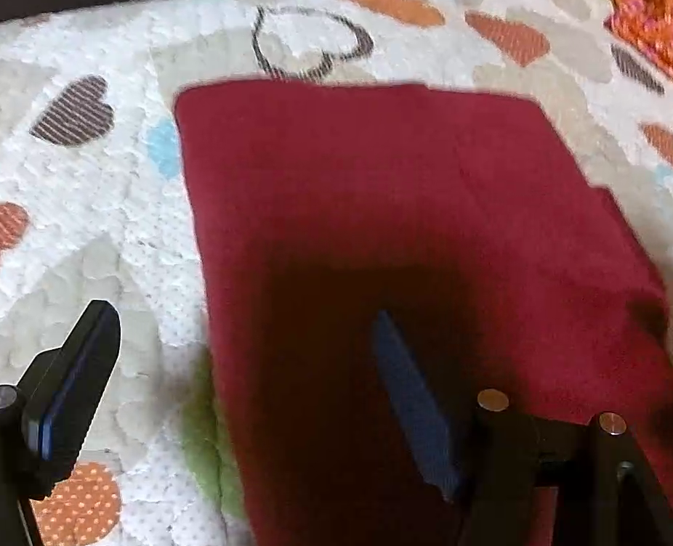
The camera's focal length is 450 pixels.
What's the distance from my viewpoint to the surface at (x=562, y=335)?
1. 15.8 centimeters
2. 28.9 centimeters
1.
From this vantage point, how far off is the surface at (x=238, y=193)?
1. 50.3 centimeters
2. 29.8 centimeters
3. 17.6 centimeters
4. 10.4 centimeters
3.
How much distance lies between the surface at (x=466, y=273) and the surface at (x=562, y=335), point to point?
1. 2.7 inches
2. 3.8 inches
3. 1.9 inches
3.
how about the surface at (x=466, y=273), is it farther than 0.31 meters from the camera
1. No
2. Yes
1.
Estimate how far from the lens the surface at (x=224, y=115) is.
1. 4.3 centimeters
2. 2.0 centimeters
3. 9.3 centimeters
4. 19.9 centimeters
4.
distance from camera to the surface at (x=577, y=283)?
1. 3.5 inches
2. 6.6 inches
2.
